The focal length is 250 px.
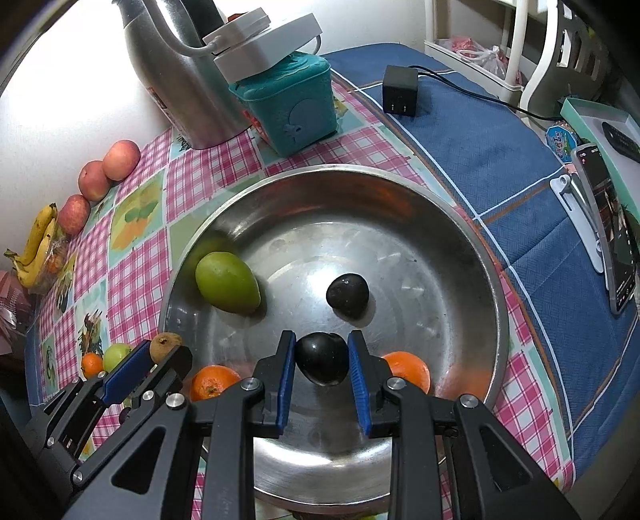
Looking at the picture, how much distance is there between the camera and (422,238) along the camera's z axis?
6.21 inches

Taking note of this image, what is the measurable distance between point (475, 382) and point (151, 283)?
0.286m

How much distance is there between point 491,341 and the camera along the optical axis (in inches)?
4.44

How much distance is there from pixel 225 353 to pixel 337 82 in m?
0.354

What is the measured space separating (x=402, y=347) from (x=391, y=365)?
31 mm

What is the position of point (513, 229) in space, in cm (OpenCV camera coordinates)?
(16.3, -3.8, 15.6)

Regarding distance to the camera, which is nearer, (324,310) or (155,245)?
(324,310)

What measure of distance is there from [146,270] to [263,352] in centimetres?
16.6

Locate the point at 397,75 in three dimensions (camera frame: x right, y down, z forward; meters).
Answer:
(0.086, -0.219, 0.192)

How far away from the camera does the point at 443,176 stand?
0.184 meters

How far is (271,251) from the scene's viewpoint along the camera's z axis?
0.191 m

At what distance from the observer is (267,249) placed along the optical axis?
0.192m

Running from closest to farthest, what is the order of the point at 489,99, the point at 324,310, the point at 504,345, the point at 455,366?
the point at 504,345 < the point at 455,366 < the point at 324,310 < the point at 489,99

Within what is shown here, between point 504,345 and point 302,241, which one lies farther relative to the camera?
point 302,241

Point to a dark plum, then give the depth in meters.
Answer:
(322,363), 0.106 meters

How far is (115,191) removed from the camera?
30.1 cm

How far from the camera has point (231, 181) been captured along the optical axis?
22.8 cm

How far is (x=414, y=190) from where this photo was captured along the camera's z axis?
0.147 meters

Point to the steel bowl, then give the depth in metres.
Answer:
(440, 267), 0.152 metres
